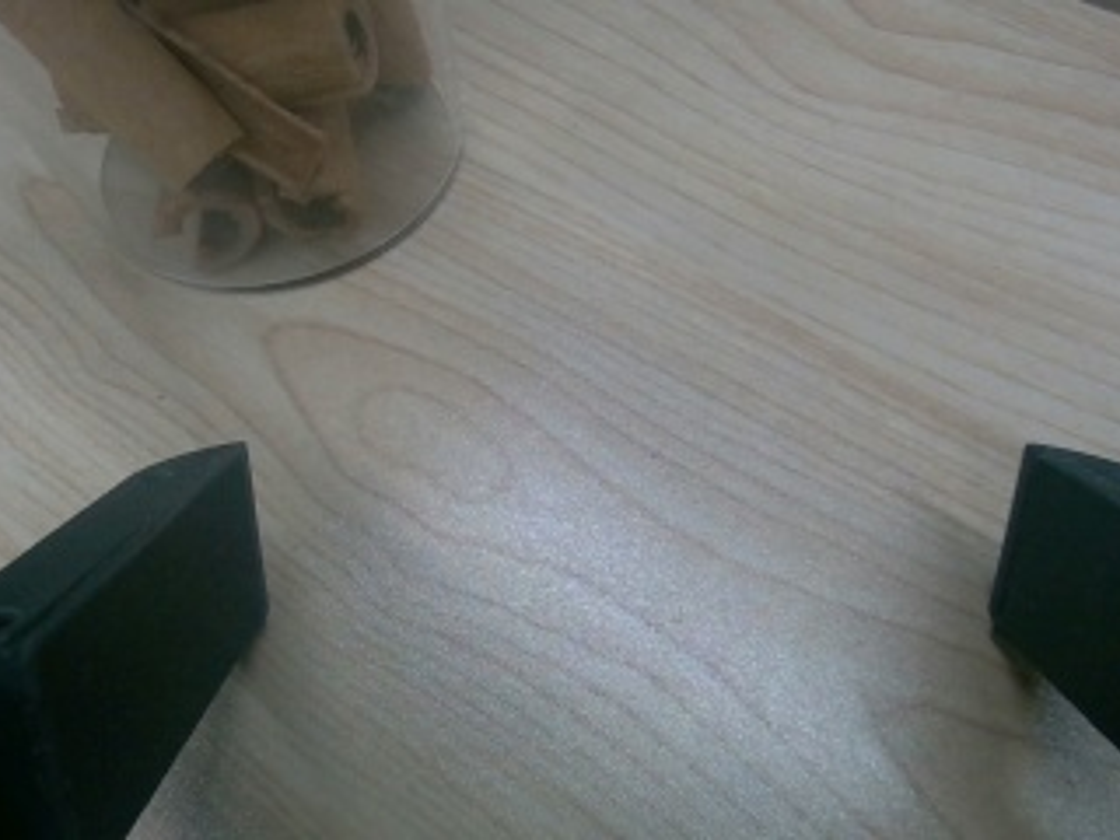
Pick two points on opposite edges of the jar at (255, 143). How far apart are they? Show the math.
Actual size: about 6.0 cm
Edges: (33, 143), (460, 143)
Size in the image = 460 - 33 = 427 px
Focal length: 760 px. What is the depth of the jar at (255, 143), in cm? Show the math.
Depth = focal length * actual size / size in the image = 760 * 6.0 / 427 = 10.7 cm
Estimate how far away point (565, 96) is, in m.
0.138
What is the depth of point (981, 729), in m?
0.089
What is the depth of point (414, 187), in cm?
12.0
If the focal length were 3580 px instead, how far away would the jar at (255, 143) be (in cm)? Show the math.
Depth = focal length * actual size / size in the image = 3580 * 6.0 / 427 = 50.3 cm
